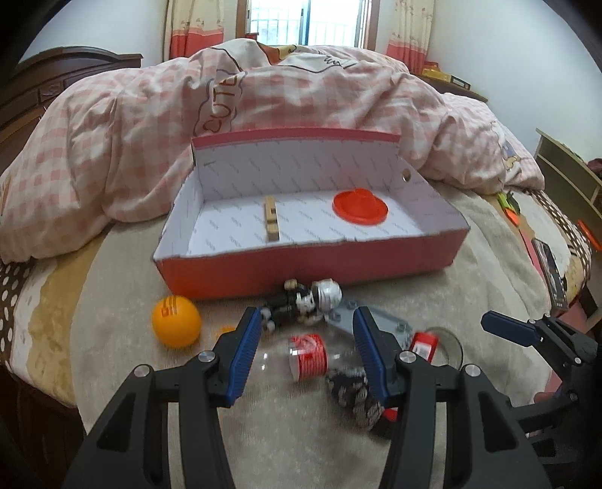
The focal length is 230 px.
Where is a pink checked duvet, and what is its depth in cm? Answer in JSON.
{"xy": [263, 113], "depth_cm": 25.0}
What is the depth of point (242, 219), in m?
0.258
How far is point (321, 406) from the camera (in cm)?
13.5
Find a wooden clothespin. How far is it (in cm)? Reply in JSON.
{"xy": [271, 222], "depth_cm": 24.2}
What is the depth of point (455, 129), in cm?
28.8
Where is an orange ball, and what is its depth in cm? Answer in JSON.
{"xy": [176, 322], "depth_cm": 13.5}
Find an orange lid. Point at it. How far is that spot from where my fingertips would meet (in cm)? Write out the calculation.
Where the fingertips would meet: pixel (305, 312), depth: about 13.1 cm
Orange lid: pixel (359, 207), depth: about 26.4 cm
Ahead = object depth - fingertip depth = 26.4 - 13.1 = 13.3 cm
Right of the fingertips: about 6.4 cm
Down from the fingertips: about -8.8 cm
Distance = sqrt(ahead^2 + right^2 + down^2) = sqrt(13.3^2 + 6.4^2 + (-8.8)^2) = 17.2 cm
